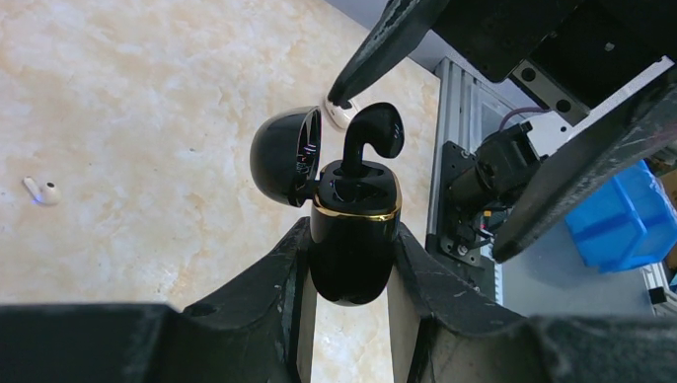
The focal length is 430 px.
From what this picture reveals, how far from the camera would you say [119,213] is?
0.378m

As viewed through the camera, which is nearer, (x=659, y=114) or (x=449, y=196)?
(x=659, y=114)

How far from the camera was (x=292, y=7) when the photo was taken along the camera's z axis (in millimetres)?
631

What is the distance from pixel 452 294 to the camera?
8.5 cm

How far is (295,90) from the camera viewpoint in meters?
0.557

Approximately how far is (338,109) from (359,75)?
422 millimetres

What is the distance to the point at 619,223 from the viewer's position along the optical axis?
65.3cm

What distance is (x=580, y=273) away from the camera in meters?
0.697

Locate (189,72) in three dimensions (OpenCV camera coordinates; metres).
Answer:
(-0.169, -0.135, 0.484)

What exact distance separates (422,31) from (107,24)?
42.9 cm

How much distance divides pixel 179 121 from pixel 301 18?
0.284m

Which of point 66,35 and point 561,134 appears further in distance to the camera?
point 561,134

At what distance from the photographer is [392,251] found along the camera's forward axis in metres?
0.119

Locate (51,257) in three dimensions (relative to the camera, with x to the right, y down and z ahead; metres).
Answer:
(-0.224, 0.051, 0.339)

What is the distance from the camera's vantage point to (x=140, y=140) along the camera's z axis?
0.417m

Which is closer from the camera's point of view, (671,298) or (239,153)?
(239,153)

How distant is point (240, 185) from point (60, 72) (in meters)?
0.199

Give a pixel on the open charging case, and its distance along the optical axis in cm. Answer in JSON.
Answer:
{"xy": [351, 256], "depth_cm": 11.6}
